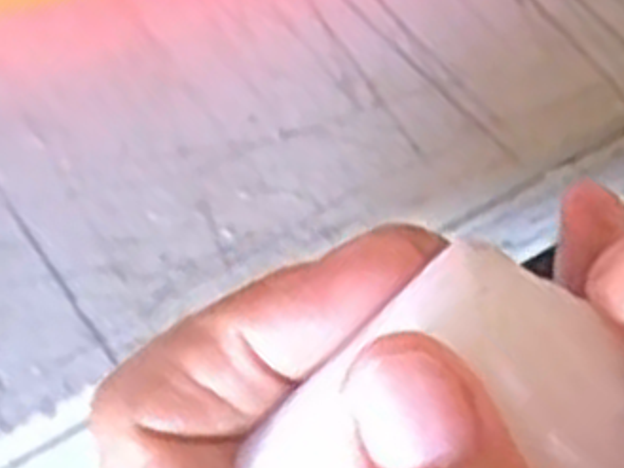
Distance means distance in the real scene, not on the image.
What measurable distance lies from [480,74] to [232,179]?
0.161ft

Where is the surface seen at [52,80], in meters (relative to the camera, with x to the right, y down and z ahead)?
(-0.046, -0.028, 0.258)

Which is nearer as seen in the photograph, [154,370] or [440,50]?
[154,370]

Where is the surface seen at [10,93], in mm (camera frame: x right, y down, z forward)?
(-54, -25, 257)

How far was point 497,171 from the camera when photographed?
0.253 m

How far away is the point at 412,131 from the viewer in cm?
25.5

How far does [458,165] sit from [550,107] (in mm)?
21

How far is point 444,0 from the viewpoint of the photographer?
26.4cm

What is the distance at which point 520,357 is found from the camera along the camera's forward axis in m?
0.167

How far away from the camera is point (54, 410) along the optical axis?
0.784 ft

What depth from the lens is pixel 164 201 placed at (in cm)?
25.1

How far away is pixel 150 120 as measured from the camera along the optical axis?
0.840ft

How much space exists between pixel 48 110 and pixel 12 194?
1.7 centimetres

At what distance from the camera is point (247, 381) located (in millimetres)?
187

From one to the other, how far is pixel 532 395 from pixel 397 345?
1.7 cm

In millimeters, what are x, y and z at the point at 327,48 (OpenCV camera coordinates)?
(3, -34, 261)

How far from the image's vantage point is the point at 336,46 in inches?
10.25

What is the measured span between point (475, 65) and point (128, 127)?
63 millimetres

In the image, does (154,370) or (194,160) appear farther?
(194,160)
